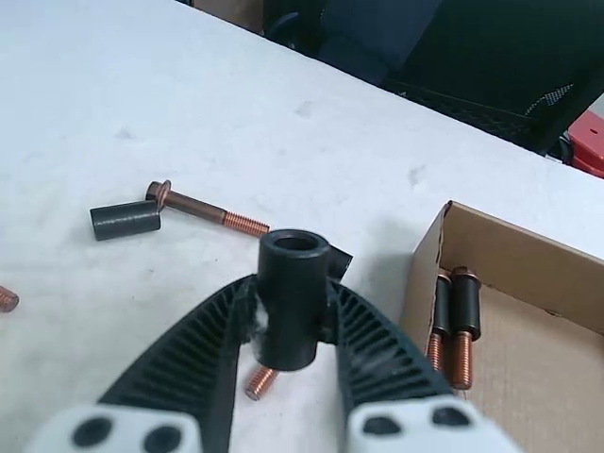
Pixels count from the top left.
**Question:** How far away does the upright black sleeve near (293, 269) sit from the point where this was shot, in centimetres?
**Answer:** 11.9 centimetres

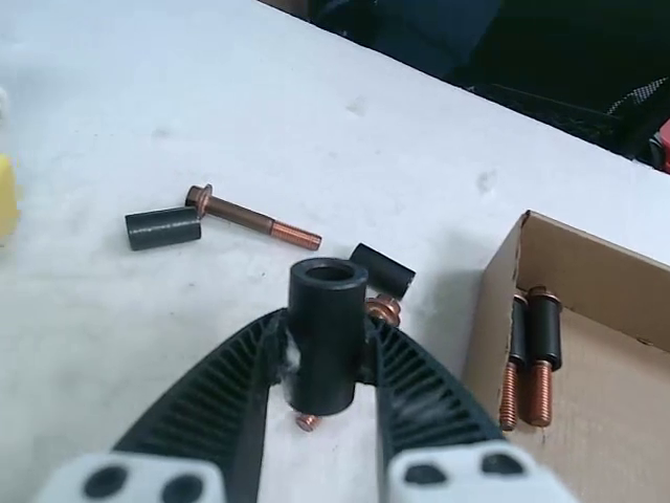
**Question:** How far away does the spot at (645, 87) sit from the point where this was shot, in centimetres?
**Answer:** 60.9 centimetres

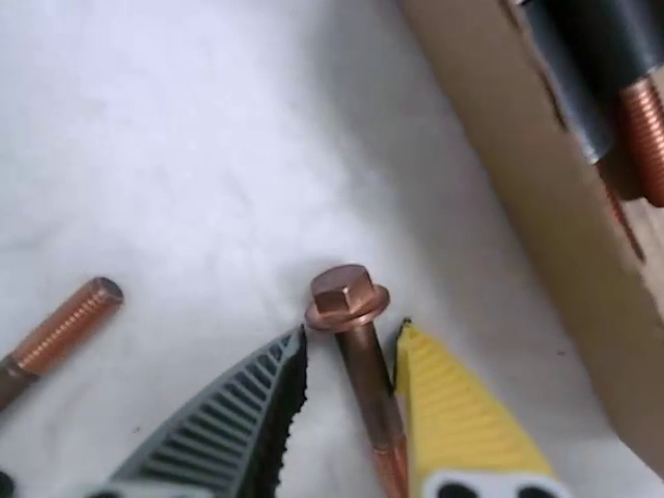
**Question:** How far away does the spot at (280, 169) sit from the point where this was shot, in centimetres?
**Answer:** 11.2 centimetres

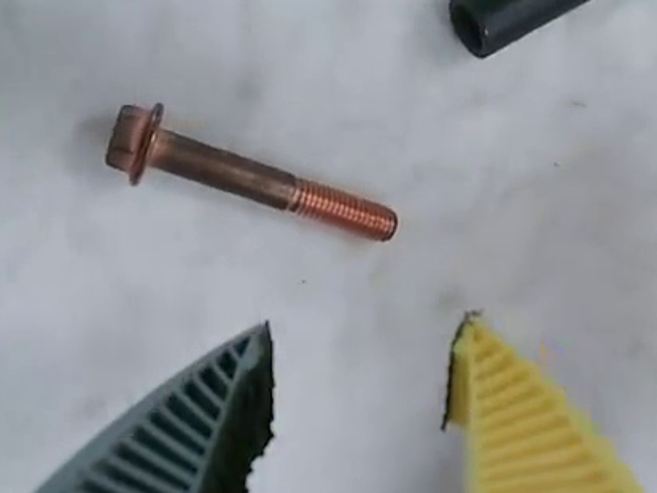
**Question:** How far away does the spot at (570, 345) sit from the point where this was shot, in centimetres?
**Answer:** 21.5 centimetres

